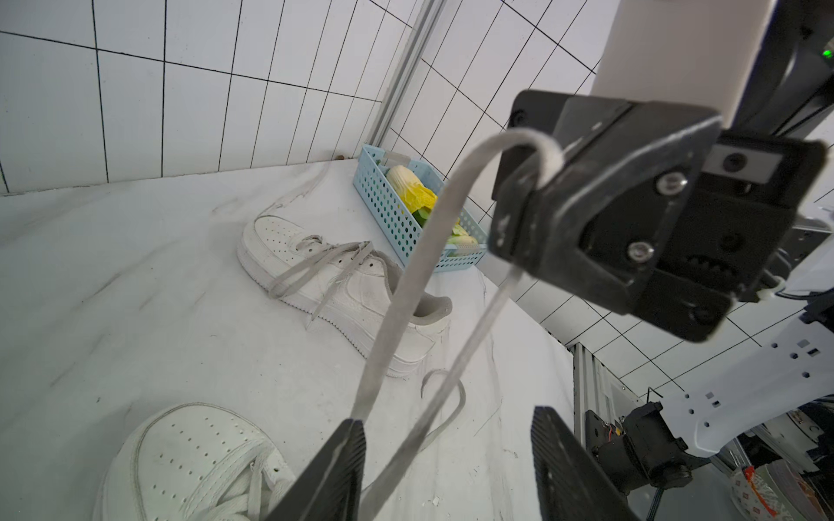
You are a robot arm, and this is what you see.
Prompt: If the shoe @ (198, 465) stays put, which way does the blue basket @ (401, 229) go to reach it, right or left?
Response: Left

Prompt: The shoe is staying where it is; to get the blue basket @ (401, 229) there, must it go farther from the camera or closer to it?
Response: Closer

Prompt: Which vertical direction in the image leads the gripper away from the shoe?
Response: Up

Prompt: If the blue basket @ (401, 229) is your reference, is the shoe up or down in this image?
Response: Down

